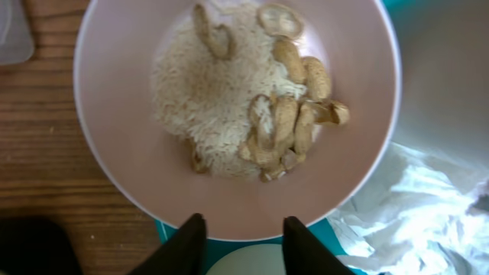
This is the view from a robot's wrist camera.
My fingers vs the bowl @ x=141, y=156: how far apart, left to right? left by 1.9 inches
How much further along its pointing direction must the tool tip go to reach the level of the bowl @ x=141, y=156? 1.2 inches
